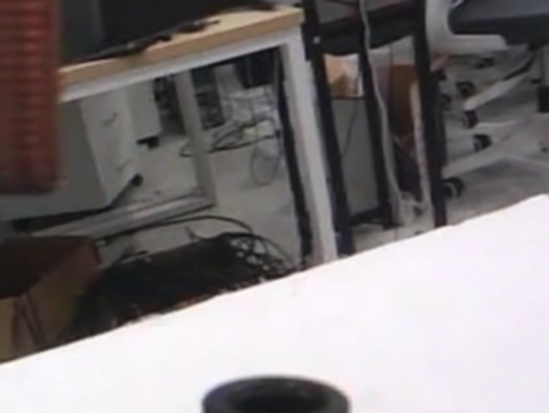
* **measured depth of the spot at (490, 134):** 2.86 m
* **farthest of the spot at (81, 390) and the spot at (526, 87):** the spot at (526, 87)
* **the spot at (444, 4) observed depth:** 2.41 m
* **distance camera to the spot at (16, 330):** 1.90 m
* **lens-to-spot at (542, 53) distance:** 2.57 m
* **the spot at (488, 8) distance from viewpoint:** 2.48 m
